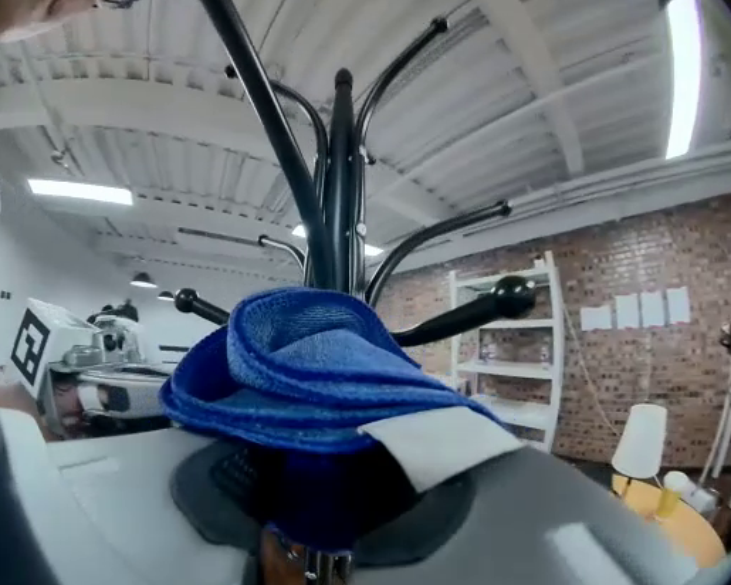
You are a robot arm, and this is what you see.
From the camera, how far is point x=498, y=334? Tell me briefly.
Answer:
220 centimetres or so.
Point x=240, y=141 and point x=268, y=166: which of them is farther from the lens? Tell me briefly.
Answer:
I think point x=268, y=166.
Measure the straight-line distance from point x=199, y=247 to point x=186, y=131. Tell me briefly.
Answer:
It's about 249 centimetres.
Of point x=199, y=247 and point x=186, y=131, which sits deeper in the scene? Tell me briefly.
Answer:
The more distant is point x=199, y=247.
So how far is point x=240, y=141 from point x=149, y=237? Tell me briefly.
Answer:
Approximately 370 centimetres.
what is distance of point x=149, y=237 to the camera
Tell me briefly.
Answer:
Looks like 284 centimetres.
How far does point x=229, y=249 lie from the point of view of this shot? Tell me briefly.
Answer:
Point x=229, y=249 sits about 304 centimetres away.
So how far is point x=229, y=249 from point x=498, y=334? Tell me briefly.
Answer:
Just about 394 centimetres.
